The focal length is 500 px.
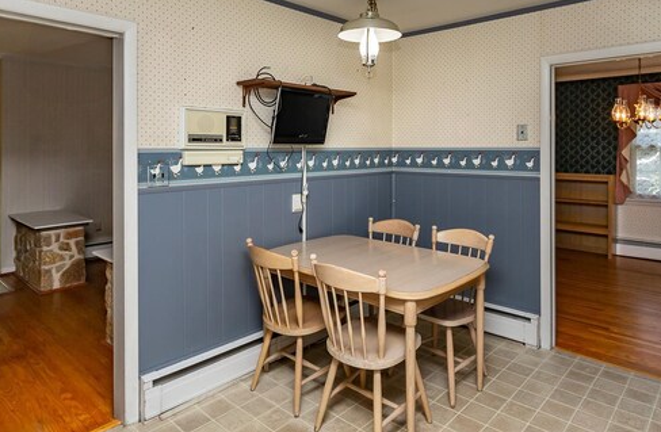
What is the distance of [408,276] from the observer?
2477 millimetres

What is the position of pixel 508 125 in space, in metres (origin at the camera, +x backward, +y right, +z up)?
(-3.67, 1.29, 0.66)

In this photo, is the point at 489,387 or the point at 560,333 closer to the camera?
the point at 489,387

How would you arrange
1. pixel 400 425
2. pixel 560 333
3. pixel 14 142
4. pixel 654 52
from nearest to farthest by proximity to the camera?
pixel 400 425 → pixel 654 52 → pixel 560 333 → pixel 14 142

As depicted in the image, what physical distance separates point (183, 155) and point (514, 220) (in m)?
2.39

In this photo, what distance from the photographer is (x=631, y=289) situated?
5136 mm

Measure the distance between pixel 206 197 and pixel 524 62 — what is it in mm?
2400

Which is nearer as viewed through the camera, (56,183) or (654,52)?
(654,52)

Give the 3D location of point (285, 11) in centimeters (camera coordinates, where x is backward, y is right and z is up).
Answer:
(-333, -30, 134)

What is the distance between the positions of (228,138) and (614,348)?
3.02m

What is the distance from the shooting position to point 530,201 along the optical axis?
11.7ft

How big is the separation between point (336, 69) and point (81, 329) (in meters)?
2.78

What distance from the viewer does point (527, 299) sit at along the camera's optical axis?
11.9ft

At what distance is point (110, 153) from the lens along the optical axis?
5.98 meters

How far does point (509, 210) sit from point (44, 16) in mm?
3096

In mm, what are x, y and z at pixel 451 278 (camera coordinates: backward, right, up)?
(-2460, 600, -310)

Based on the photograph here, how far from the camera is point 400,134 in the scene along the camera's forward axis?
4.31 meters

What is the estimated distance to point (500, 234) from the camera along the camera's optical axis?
376 centimetres

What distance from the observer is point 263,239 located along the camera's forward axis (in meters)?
3.22

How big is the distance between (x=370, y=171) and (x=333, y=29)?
44.3 inches

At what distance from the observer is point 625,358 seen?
336 cm

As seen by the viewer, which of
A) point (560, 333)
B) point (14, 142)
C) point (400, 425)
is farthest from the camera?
point (14, 142)

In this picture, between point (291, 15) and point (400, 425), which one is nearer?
point (400, 425)
